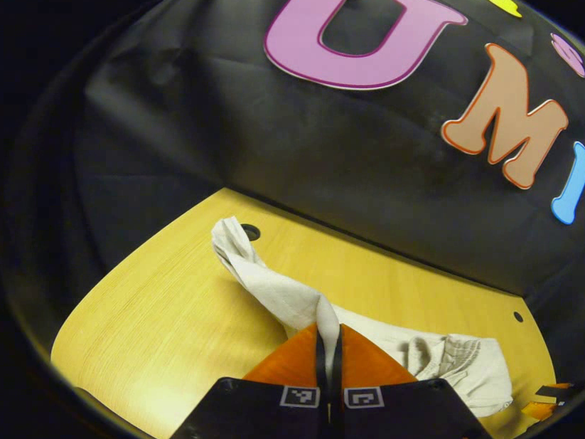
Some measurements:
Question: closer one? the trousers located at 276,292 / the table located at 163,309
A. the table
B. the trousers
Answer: B.

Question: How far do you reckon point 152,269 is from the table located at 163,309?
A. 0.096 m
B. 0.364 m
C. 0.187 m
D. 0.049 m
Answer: A.

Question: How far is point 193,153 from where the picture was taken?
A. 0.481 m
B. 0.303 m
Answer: A.

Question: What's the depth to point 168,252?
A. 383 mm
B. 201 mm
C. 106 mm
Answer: A.

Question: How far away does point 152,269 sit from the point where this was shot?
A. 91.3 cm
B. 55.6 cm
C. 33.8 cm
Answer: C.

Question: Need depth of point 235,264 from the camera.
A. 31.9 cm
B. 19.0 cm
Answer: B.

